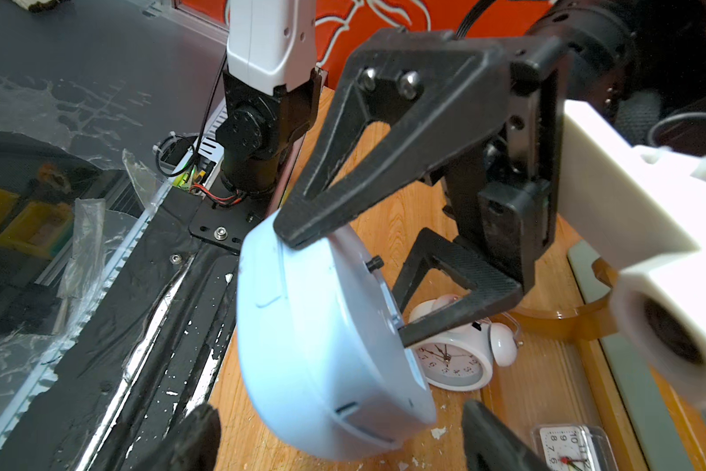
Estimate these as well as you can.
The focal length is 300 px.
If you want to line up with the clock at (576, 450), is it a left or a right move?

Easy: right.

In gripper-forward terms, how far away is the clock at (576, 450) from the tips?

Approx. 0.111 meters.

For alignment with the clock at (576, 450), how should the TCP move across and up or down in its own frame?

Move 0.223 meters to the right and 0.195 meters down.

